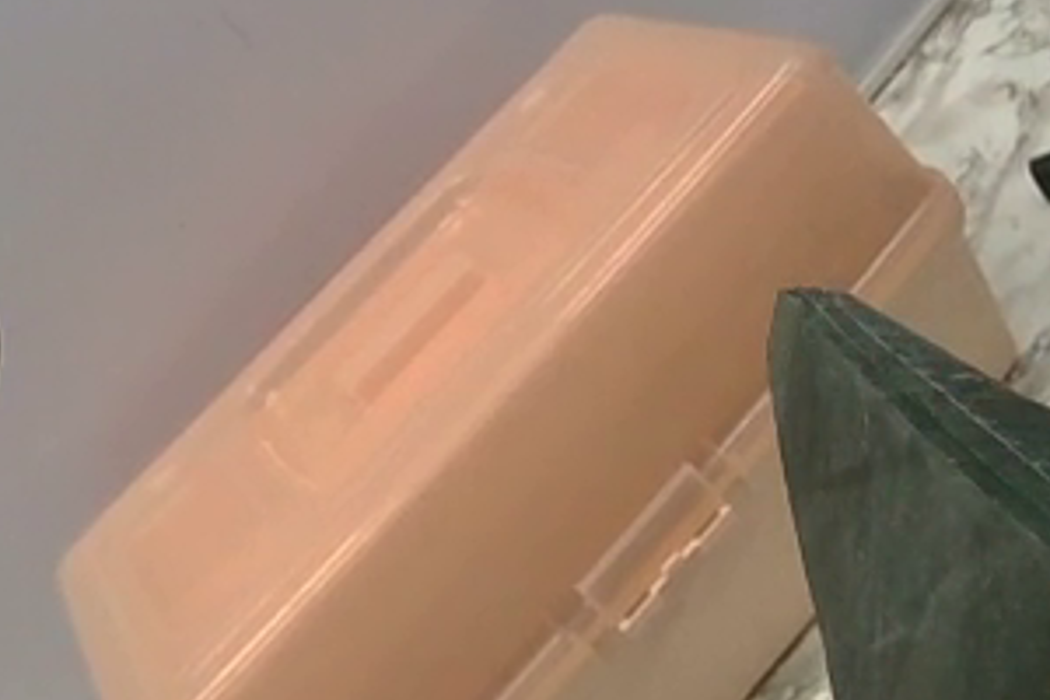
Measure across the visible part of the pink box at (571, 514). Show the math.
Real size ≈ 26.9 cm
Edge pixels: (333, 282), (751, 690)
Size in pixels = √((751 − 333)² + (690 − 282)²) = 584 px
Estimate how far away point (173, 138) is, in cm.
70.6
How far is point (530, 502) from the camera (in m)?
0.55
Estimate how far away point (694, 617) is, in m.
0.58
